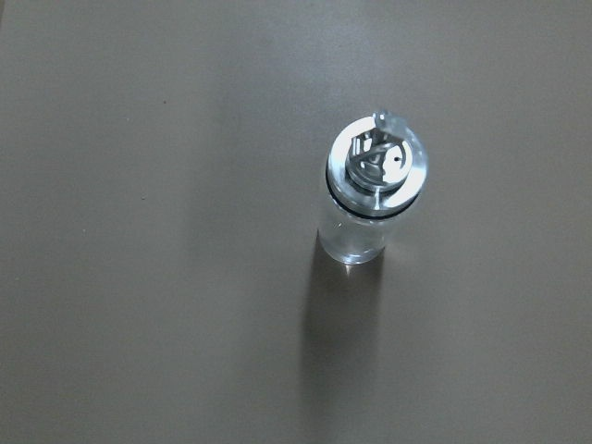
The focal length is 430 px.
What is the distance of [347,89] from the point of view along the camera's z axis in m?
0.404

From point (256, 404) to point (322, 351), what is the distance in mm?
68

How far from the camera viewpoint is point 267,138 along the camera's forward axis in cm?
39.7

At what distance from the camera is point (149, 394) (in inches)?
13.90

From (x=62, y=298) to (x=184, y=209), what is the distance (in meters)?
0.129

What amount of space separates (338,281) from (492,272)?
13.3 centimetres

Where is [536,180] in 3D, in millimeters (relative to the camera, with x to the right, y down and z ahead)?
(214, -36, 382)

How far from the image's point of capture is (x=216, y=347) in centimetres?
36.0

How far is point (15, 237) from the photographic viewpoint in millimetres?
383

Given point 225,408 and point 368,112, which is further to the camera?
point 368,112

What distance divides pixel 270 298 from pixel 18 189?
25.4cm

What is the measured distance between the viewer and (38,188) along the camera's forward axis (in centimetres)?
39.2

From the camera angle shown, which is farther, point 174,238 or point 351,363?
point 174,238

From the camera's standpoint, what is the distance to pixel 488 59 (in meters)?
0.407

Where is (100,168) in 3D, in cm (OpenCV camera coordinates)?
(-18.1, -4.8, 39.4)

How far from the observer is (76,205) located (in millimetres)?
388

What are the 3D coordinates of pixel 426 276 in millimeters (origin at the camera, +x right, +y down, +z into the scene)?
(112, 48, 368)

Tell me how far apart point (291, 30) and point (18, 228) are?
31.4 centimetres

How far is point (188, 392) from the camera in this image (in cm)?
35.3

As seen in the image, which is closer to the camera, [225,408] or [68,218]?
[225,408]

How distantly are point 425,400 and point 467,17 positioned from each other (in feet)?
1.170
